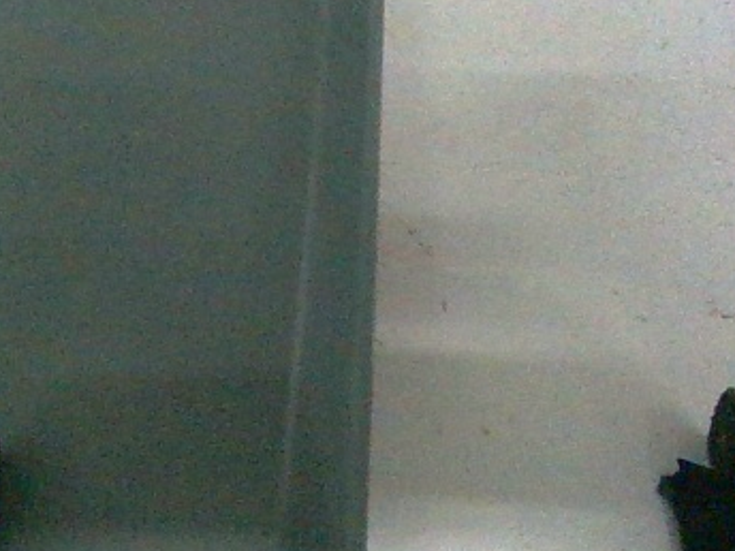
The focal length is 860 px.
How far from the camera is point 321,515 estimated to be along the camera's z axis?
0.325 feet

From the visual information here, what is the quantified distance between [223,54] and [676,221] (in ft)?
0.220

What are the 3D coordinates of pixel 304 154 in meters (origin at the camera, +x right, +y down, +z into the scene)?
(-0.009, -0.018, 0.123)

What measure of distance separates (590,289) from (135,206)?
60 mm

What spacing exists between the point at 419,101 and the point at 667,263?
0.041 m

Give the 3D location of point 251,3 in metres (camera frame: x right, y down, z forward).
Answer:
(-0.019, -0.044, 0.134)

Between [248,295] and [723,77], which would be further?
[723,77]

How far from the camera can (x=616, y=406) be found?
0.352ft

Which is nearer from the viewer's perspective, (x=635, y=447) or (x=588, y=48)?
(x=635, y=447)

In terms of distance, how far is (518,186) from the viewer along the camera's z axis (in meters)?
0.117

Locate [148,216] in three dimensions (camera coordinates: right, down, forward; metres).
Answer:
(-0.029, -0.008, 0.109)

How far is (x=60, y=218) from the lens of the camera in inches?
4.32

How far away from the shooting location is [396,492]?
0.327ft

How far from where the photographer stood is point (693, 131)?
0.123 m

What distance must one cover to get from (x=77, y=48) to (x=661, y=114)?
0.086 metres

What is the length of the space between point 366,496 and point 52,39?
0.082 m

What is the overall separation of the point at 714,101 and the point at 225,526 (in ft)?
0.289

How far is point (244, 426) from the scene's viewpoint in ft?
0.355

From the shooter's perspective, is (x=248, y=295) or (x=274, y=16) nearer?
(x=248, y=295)

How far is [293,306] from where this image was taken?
0.114 meters

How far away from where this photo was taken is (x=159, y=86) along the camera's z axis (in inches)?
4.71
